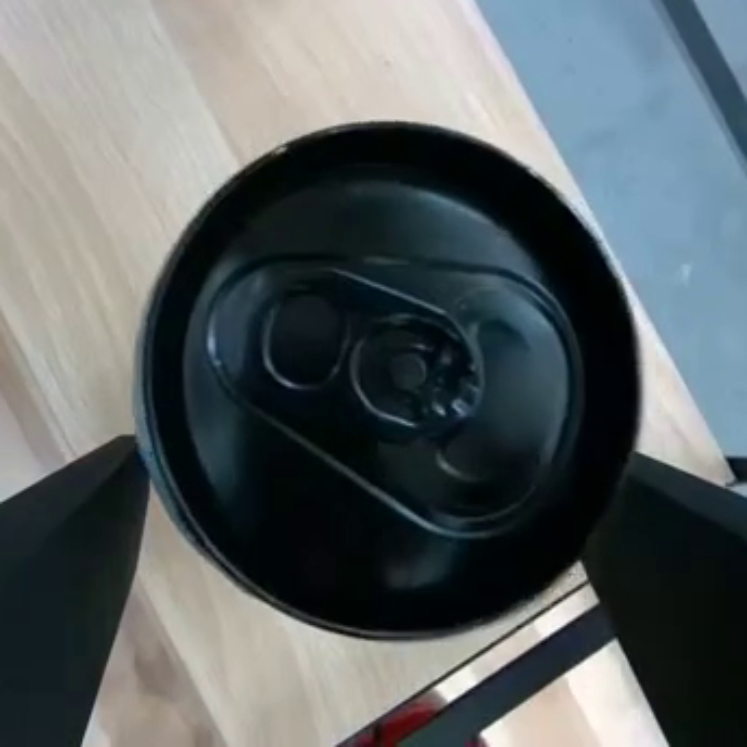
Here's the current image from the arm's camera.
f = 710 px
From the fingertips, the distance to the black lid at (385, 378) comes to 22 millimetres.
